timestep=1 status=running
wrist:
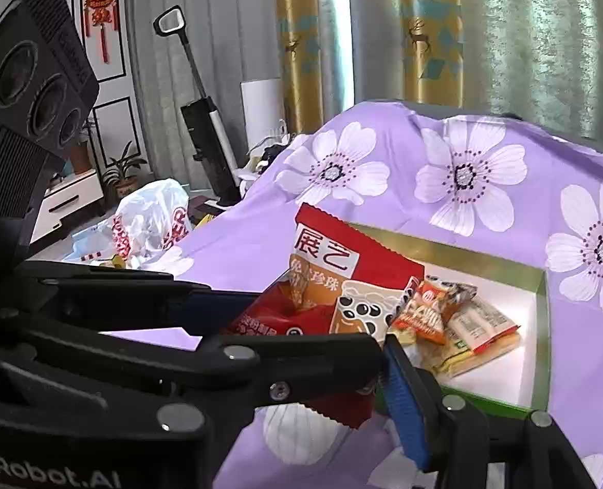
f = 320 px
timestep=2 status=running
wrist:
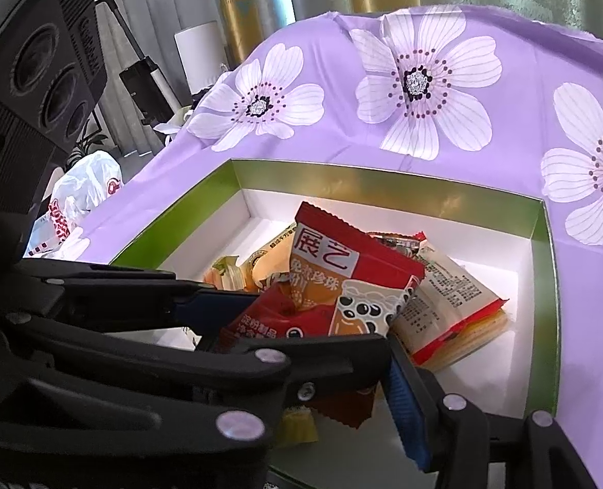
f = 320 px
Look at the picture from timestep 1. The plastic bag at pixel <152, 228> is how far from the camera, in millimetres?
799 millimetres
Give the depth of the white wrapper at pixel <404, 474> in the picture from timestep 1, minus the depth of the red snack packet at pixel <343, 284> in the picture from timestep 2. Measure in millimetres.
41 millimetres
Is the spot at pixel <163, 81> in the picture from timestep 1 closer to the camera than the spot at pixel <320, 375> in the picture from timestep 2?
no
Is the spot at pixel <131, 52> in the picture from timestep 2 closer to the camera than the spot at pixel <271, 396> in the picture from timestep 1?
no
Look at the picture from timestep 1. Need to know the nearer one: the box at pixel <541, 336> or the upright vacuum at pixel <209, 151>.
the box
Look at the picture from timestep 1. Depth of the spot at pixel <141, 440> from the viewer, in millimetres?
31 millimetres
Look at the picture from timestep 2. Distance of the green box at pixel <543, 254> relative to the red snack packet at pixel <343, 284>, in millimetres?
131 millimetres
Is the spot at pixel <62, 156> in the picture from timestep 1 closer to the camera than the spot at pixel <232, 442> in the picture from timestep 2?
no
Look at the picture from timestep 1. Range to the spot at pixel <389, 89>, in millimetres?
972 millimetres
